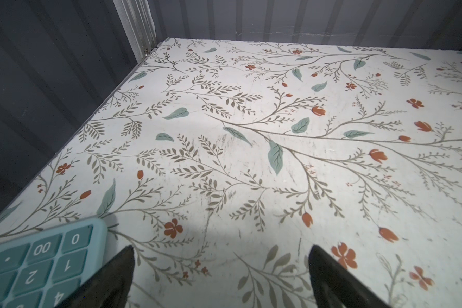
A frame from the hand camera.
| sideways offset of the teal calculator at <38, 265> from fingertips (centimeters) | 11.9 to the left |
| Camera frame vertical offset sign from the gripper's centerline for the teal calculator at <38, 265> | down |
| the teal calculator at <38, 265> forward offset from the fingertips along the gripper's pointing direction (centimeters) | 1.3 |
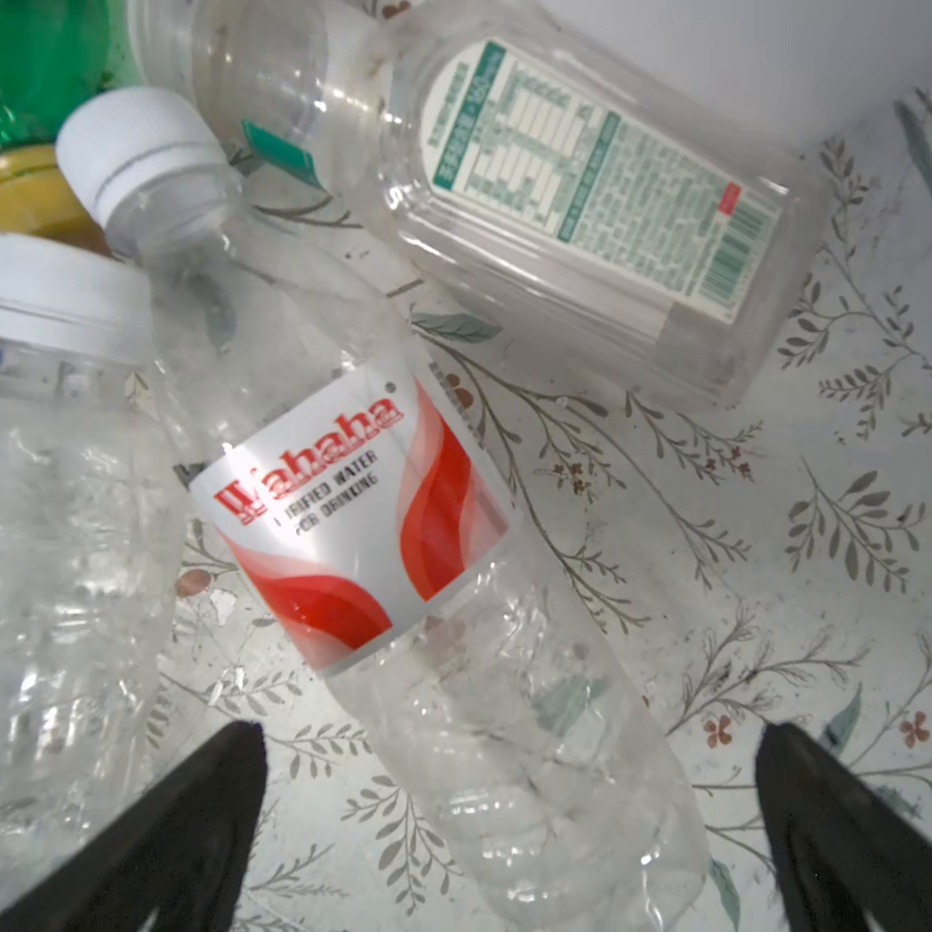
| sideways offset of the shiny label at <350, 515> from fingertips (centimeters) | 3.2 to the left |
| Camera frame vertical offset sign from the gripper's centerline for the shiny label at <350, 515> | up |
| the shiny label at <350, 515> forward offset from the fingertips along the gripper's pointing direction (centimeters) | 2.8 |
